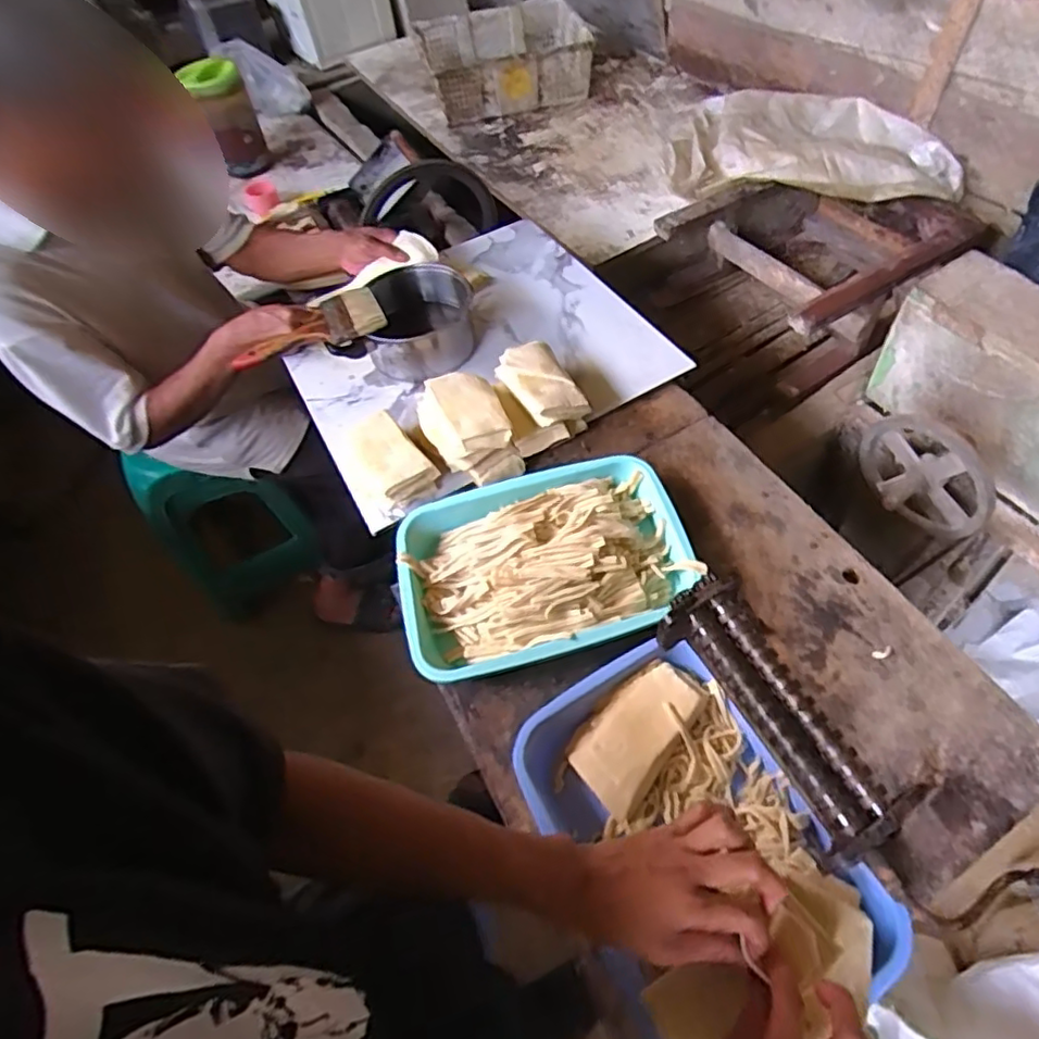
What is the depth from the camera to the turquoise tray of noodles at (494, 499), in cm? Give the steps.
Edge pixels: (401, 607), (685, 528)
Actual size parallel to the image plane ~ 32.6 cm
Size in the image = sqrt((685 - 401)**2 + (607 - 528)**2) = 295 px
Focal length ~ 670 px
Distance = focal length * actual size / size in the image = 670 * 32.6 / 295 = 74.0 cm
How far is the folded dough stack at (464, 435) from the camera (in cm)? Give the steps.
Edge pixels: (450, 373), (485, 485)
Actual size parallel to the image plane ~ 14.6 cm
Size in the image = sqrt((485 - 450)**2 + (485 - 373)**2) = 117 px
Distance = focal length * actual size / size in the image = 670 * 14.6 / 117 = 83.6 cm
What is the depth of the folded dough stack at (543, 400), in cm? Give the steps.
Edge pixels: (514, 347), (561, 443)
Actual size parallel to the image plane ~ 13.9 cm
Size in the image = sqrt((561 - 514)**2 + (443 - 347)**2) = 107 px
Distance = focal length * actual size / size in the image = 670 * 13.9 / 107 = 87.0 cm
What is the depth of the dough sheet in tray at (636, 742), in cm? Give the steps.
Edge pixels: (696, 681), (608, 816)
Actual size parallel to the image plane ~ 15.1 cm
Size in the image = sqrt((696 - 608)**2 + (816 - 681)**2) = 161 px
Distance = focal length * actual size / size in the image = 670 * 15.1 / 161 = 62.8 cm
